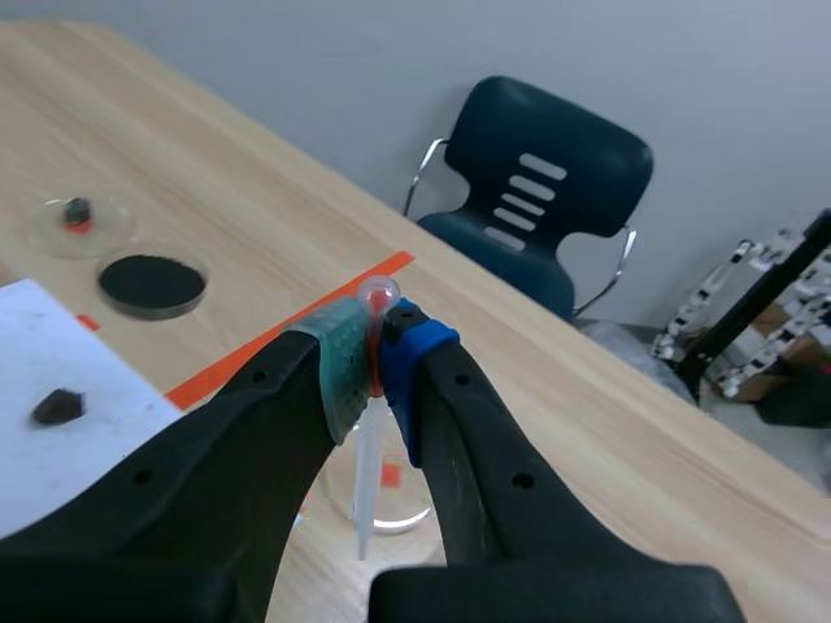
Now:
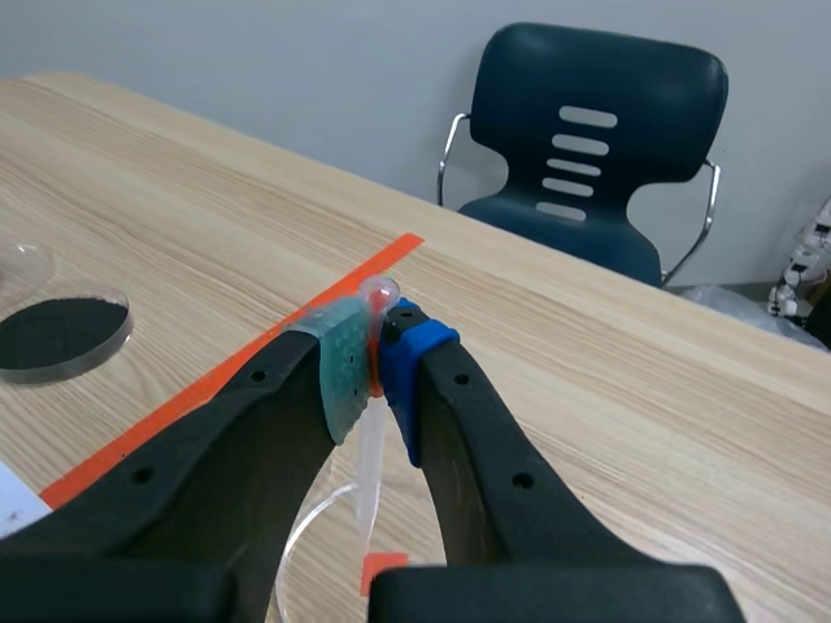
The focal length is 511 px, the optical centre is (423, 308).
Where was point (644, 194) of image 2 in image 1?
[574, 239]
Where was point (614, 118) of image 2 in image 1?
[564, 173]
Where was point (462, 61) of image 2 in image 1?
[449, 93]
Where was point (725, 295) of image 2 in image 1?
[620, 333]
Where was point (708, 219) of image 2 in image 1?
[618, 272]
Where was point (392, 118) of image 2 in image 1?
[377, 126]
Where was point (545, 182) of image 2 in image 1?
[497, 211]
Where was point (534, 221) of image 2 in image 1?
[481, 242]
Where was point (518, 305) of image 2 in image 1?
[477, 321]
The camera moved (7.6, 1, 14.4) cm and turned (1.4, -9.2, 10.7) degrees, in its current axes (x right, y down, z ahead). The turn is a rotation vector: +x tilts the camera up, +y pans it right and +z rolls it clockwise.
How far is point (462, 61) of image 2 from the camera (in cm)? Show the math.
Same point in image 1: (449, 93)
Lens distortion: small
With the camera's turn undone = (449, 93) rotated by (-1.4, 9.2, -10.7) degrees = (492, 96)
Disparity in y = 96 − 61 = 35 px
Pixels from centre = 96 − 308 = -212 px
Depth = (focal length × move down − pixels from centre × move ahead) ÷ disparity = (511 × 1 − (-212) × 14.4) ÷ 35 = (511 − (-3052.8)) ÷ 35 = 3563.8 ÷ 35 = 101.8 cm
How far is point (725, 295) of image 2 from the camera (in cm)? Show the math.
Same point in image 1: (620, 333)
Lens distortion: small
With the camera's turn undone = (620, 333) rotated by (-1.4, 9.2, -10.7) degrees = (724, 300)
Disparity in y = 300 − 295 = 5 px, too small to triangulate
Depth ≈ 151.8 cm
